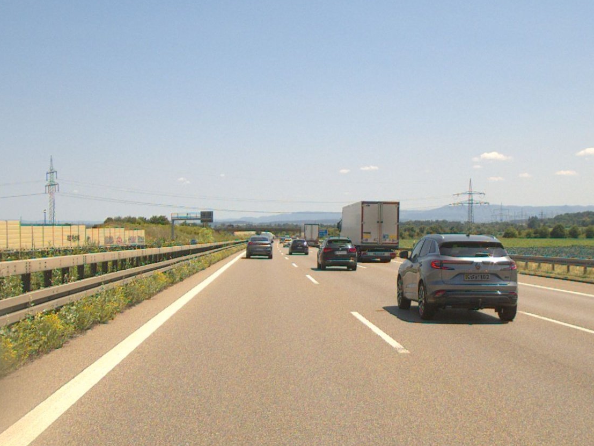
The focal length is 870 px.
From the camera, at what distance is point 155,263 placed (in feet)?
92.1

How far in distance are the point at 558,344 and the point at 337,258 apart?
2795cm

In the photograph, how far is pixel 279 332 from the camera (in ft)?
46.4

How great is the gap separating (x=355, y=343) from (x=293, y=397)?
15.1ft

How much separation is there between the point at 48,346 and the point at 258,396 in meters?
3.96

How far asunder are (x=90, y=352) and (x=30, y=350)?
3.56 feet

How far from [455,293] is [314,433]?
829cm

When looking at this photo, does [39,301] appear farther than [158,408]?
Yes

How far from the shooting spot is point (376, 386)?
9.11m

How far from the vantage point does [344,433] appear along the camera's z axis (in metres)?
6.97

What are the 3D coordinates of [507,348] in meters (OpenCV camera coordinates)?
(3.03, 1.71, 12.48)

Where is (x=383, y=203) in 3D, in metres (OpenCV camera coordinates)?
(5.75, -1.21, 57.91)

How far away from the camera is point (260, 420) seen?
23.9ft

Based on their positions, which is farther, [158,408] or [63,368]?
[63,368]

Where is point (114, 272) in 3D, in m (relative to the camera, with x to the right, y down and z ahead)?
(-4.34, 1.11, 20.48)

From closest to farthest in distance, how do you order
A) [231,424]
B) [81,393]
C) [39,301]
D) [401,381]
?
[231,424] → [81,393] → [401,381] → [39,301]

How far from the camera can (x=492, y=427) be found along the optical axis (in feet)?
23.9

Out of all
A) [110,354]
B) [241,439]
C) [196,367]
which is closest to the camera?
[241,439]

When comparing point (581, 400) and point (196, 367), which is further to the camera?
point (196, 367)

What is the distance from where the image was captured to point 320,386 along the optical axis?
29.7 feet

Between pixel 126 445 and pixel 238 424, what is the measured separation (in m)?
1.08

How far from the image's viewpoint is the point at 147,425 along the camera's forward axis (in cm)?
713

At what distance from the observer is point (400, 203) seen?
57722 millimetres
